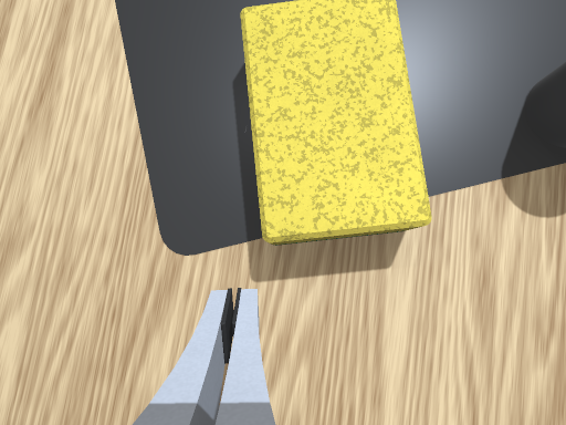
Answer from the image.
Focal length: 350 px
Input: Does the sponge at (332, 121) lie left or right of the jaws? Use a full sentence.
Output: Compared with the jaws, the sponge at (332, 121) is off to the right.
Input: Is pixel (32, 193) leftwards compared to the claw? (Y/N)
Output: Y
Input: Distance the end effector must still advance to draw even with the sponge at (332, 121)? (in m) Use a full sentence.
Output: The axial distance from the jaws to the sponge at (332, 121) is 0.046m.
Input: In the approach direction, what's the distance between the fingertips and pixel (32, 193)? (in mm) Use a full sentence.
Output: To be level with pixel (32, 193), the gripper must still advance 76mm.
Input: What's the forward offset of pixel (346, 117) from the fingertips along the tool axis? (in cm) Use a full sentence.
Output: Depth-wise, along the approach, pixel (346, 117) lies in front of the fingers by 4.6cm.
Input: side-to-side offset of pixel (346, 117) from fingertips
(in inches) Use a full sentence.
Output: Relative to the jaws, the side-to-side position of pixel (346, 117) is 1.6in to the right.
